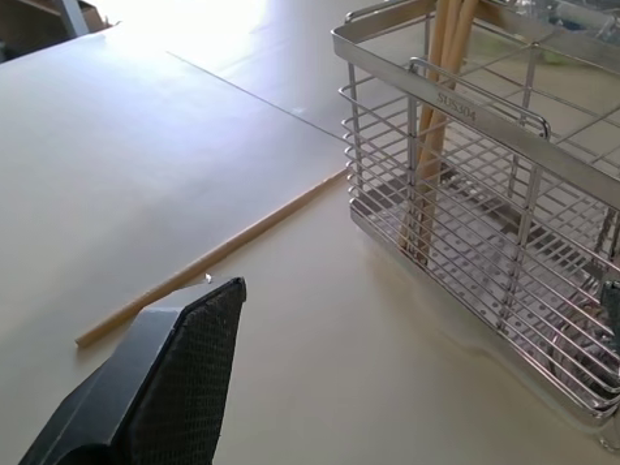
> Between point (116,209) and point (167,344), which is at greater depth?
point (116,209)
> the depth at point (433,134)?
296 mm
> Which one is closer up, point (347,324) or point (338,190)?
point (347,324)
> Give me the range from the camera to point (38,331).
327 mm
> Quick one: depth of point (421,183)?
303 mm
> How far does point (433,134) sit from point (167,344)?
254 mm
